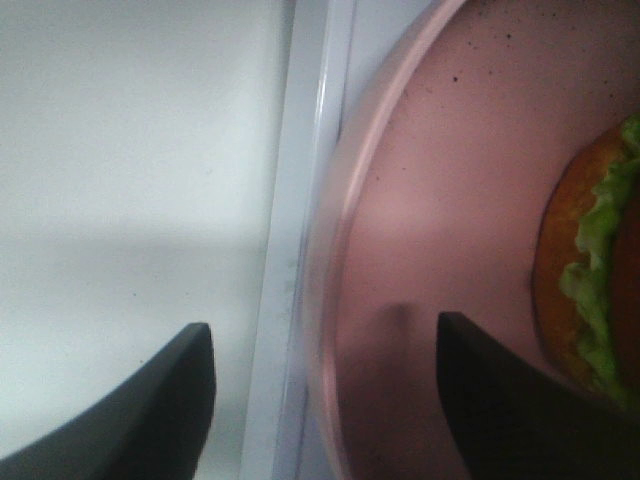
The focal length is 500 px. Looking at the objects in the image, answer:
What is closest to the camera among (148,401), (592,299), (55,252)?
(148,401)

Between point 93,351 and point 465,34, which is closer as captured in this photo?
point 465,34

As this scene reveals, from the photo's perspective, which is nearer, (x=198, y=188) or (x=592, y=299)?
(x=592, y=299)

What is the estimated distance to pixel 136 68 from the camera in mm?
164

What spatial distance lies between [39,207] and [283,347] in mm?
88

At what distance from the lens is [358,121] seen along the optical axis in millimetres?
124

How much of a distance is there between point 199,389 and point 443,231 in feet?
0.286

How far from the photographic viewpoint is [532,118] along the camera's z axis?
16.0 centimetres

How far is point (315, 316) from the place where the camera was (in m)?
0.118

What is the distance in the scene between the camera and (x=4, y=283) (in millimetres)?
157

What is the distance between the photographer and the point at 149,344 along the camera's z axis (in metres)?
0.177

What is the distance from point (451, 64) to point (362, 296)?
71 millimetres

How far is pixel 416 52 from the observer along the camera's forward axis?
10.5 cm

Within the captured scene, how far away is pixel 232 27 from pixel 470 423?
14.3cm

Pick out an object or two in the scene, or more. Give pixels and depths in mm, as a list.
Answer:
- burger [590, 260]: 142 mm

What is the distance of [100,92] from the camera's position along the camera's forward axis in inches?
6.34

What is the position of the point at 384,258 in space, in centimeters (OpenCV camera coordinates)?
(1.9, 1.1, 14.7)

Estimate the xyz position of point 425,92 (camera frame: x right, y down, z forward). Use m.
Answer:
(0.030, -0.037, 0.141)
